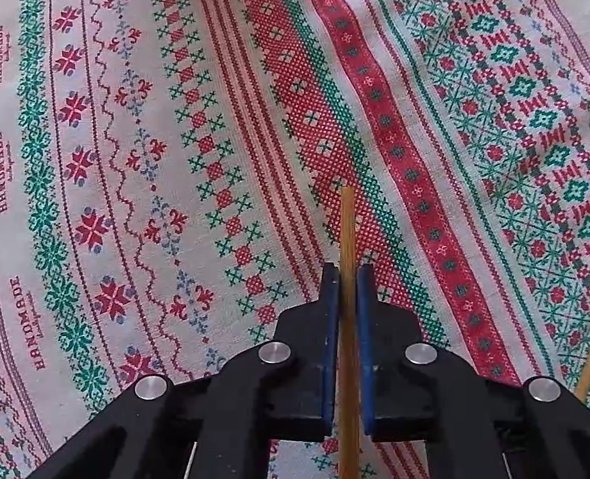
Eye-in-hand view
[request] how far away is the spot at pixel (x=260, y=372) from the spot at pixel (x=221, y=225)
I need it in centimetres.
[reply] Just about 7.5 centimeters.
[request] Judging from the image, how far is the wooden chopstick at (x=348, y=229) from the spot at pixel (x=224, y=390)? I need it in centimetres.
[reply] I get 7.7 centimeters.
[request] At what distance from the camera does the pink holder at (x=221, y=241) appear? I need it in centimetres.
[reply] I can't answer that: there isn't a pink holder in the photo.
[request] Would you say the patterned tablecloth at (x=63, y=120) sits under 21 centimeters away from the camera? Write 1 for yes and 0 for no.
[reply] 1
